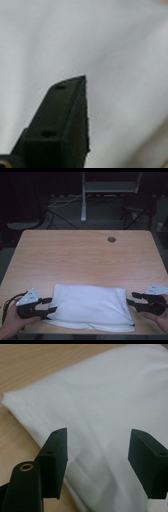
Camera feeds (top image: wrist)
From this vantage point, how far off is the spot at (34, 32) in m? Round it. -> 0.19 meters.
How far off is the spot at (26, 153) from whoever took this picture in m? Round it. -> 0.07 meters.
How far does the camera sit from the spot at (136, 52) in m? Round it. -> 0.16 meters.
Please tell me the depth of the spot at (113, 130) as seen from the camera. [m] Round it. -> 0.14 meters.
Distance, the spot at (113, 130) to the spot at (153, 91) in m? Round it. -> 0.02 meters.
Depth reading at the spot at (153, 91) in m? Round it. -> 0.14 meters.
Okay, how far behind the spot at (94, 157) does the spot at (76, 27) sit in m? Round it. -> 0.04 meters.
